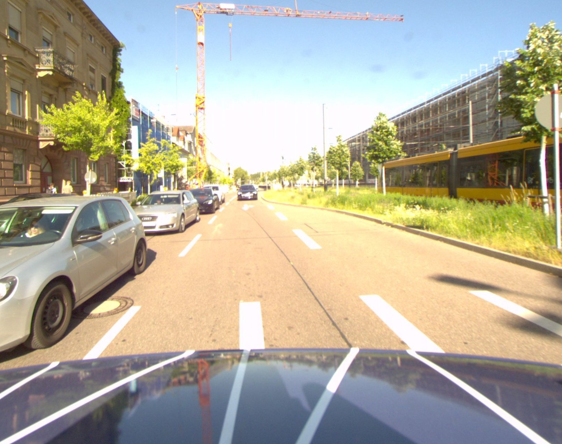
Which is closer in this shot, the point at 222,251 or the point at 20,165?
the point at 222,251

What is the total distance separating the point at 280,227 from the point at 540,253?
7356mm

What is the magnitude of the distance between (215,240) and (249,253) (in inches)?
88.6

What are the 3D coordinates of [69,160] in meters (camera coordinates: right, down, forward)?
(-14.37, -4.12, 19.92)

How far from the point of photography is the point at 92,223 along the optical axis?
4417mm

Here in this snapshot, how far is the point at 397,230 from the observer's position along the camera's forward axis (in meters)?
10.2

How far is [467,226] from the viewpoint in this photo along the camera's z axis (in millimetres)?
9592

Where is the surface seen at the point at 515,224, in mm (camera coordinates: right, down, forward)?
(5653, -3, 8526)

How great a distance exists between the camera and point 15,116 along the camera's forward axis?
1511cm

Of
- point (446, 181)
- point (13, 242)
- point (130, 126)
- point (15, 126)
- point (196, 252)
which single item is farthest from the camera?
point (130, 126)

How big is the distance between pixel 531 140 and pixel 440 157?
1067 centimetres

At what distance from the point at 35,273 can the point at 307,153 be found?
36.2 metres

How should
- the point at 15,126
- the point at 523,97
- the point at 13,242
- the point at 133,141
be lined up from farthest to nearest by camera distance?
the point at 133,141, the point at 15,126, the point at 523,97, the point at 13,242

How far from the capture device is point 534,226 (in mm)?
8985

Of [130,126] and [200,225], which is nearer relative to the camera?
[200,225]

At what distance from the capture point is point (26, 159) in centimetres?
1581

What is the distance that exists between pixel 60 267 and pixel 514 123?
11373 mm

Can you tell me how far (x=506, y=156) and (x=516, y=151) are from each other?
0.49 m

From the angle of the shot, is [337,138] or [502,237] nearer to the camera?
[502,237]

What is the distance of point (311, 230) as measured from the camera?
1133 centimetres

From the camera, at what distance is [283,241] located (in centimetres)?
937

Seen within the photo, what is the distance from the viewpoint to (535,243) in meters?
7.31

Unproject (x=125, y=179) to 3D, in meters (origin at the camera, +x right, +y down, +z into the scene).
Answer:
(-15.94, -4.31, 30.64)
